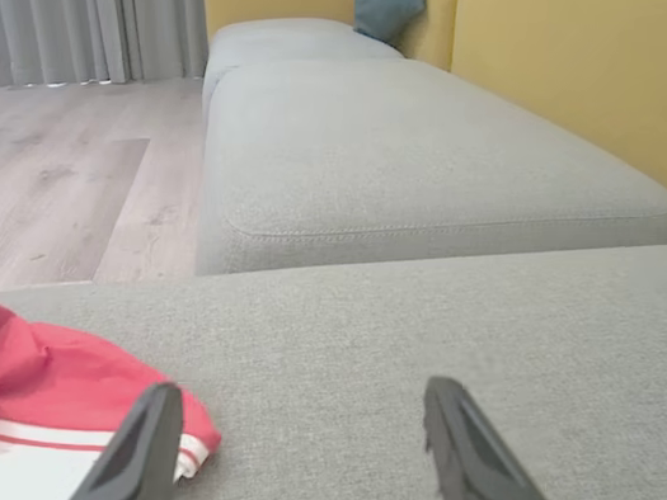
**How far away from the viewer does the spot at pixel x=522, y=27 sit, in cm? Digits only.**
127.7

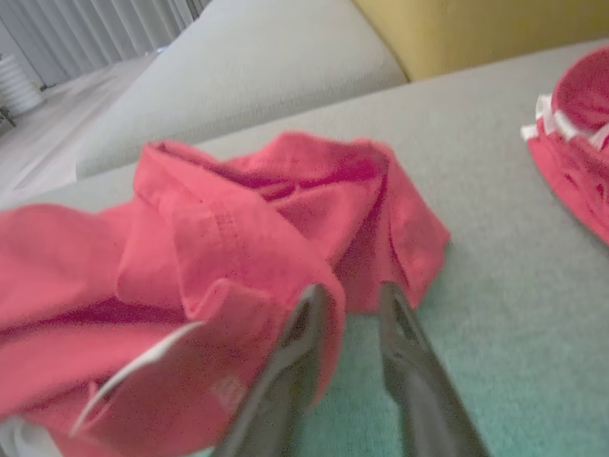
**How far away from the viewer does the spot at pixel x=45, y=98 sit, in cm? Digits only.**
328.3

